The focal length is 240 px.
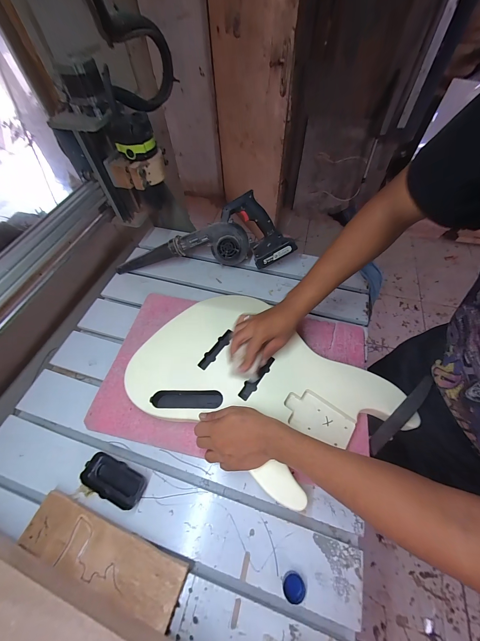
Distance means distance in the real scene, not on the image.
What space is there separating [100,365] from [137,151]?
1.518 ft

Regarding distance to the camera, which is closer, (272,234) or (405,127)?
(272,234)

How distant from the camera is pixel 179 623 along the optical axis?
337 mm

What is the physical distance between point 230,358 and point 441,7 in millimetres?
1781

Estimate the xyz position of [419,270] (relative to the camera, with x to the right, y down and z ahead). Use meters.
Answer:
(1.216, -0.338, 1.638)

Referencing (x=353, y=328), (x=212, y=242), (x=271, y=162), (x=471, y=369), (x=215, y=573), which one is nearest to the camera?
(x=471, y=369)

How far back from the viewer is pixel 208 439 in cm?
40.1

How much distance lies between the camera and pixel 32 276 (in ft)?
1.571

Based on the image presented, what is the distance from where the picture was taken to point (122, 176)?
52.1cm

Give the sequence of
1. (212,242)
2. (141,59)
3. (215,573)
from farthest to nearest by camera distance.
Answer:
(141,59) > (212,242) > (215,573)

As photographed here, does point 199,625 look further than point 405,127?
No

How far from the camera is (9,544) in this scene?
36.6 centimetres

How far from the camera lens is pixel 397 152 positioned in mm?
1548

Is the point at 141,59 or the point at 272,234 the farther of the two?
the point at 141,59

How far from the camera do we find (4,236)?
64.9 centimetres

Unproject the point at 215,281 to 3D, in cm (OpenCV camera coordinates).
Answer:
(-6.9, -10.9, 67.1)

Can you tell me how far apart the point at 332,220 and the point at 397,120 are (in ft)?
2.272

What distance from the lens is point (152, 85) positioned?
0.966m

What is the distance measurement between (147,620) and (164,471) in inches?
6.92

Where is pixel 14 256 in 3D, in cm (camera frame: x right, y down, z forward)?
(-41.2, -11.7, 44.1)

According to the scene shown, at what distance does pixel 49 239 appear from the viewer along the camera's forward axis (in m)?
0.472

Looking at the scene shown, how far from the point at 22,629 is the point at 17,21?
107.1 cm

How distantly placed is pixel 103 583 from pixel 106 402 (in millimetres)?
267
